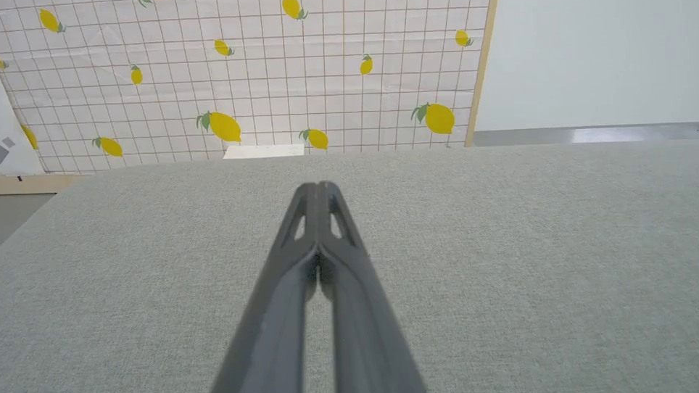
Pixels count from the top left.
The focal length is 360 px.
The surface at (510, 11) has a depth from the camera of 1.01 m.
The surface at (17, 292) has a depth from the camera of 0.27 m.
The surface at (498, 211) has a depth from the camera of 0.36 m.
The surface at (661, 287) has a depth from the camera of 0.28 m.
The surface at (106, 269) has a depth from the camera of 0.29 m.
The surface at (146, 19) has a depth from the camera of 0.76 m.
